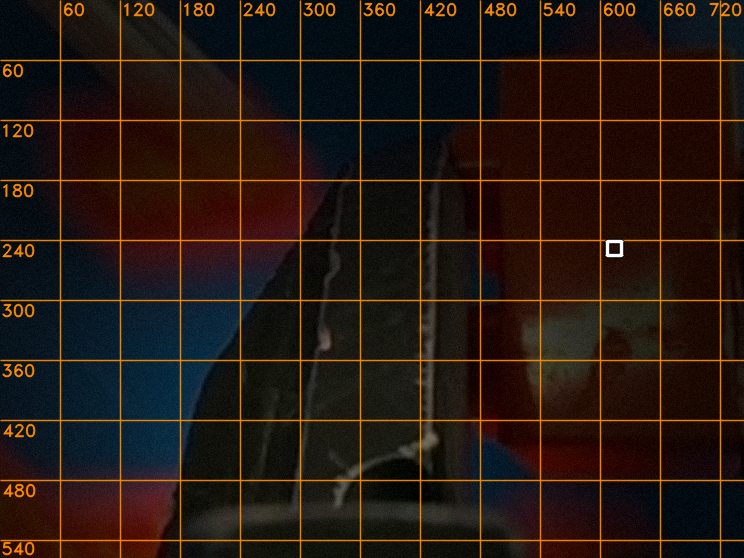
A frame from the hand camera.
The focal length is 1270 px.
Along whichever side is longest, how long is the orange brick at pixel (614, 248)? 33 mm
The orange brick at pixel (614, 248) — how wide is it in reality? 19 mm
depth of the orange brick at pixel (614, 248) 104 mm
